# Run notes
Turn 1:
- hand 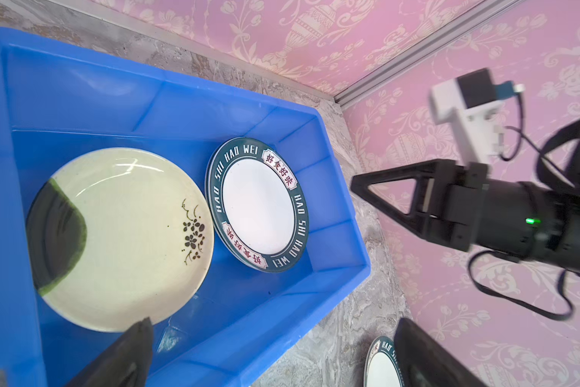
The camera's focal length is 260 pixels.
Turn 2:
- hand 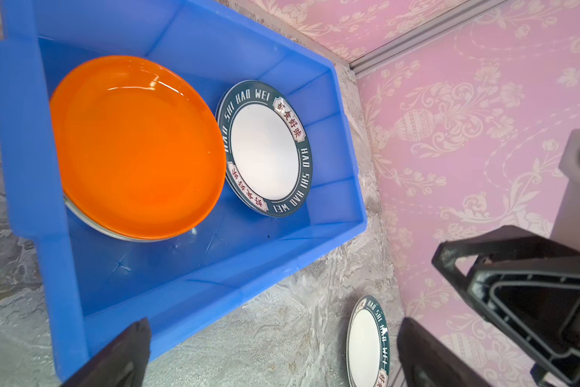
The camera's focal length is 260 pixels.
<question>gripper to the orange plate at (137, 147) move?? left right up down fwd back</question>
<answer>115 mm left, 16 mm up and 151 mm forward</answer>
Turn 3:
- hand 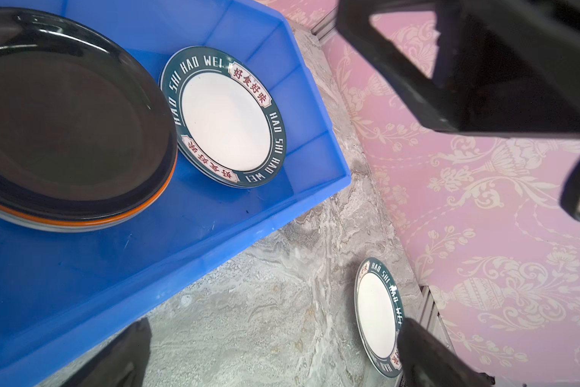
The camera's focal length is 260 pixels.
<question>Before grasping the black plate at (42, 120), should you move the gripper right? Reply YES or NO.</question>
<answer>NO</answer>
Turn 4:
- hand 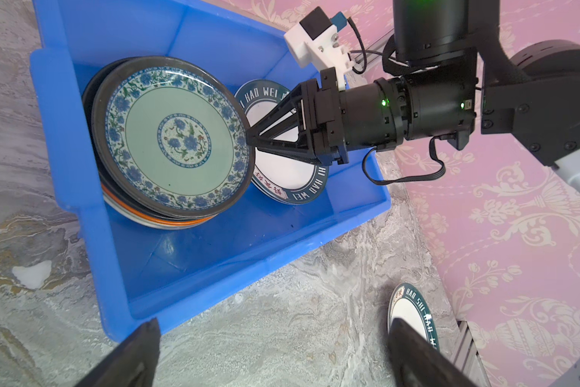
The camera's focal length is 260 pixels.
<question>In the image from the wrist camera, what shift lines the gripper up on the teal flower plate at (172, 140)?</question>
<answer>96 mm left and 14 mm up</answer>
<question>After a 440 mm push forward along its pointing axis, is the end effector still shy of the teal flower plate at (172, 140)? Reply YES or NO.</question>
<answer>NO</answer>
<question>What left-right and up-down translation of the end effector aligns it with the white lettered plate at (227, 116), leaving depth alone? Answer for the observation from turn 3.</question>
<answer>56 mm left and 14 mm up</answer>
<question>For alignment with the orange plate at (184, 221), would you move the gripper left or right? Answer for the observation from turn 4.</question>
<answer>Left</answer>
